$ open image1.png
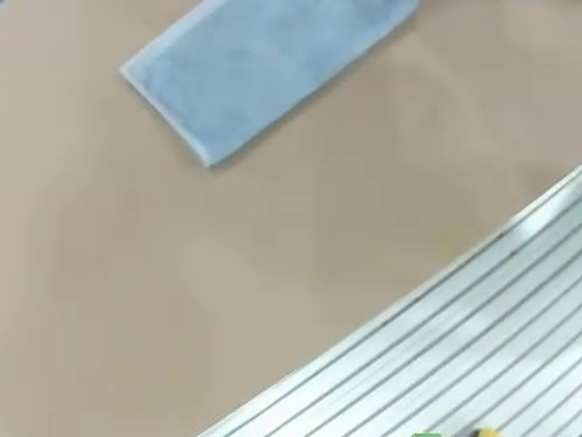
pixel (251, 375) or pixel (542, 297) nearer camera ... pixel (251, 375)
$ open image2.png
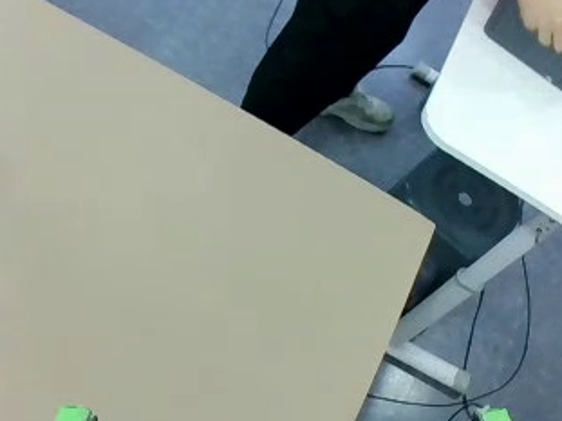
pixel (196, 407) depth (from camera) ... 64.0 cm
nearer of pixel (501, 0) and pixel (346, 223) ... pixel (346, 223)
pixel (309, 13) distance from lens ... 123.7 cm
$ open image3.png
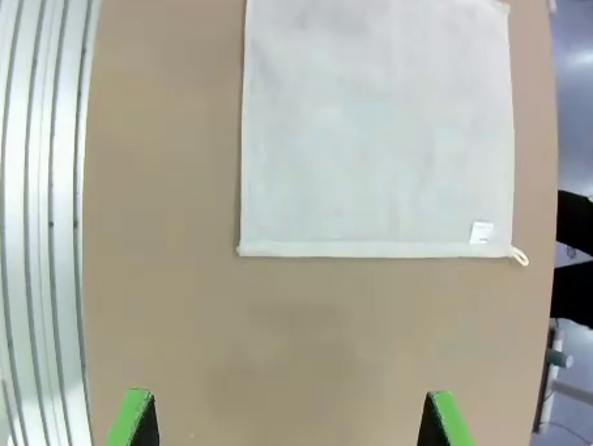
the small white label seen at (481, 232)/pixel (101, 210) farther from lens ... the small white label seen at (481, 232)
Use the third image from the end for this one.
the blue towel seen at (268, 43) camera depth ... 76.4 cm
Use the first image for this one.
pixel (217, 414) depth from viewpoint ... 66.9 cm
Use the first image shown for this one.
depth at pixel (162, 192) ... 71.9 cm
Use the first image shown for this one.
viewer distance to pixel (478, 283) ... 85.4 cm
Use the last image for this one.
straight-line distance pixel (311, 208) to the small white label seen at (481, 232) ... 22.6 cm
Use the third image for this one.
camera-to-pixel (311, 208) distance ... 46.1 cm
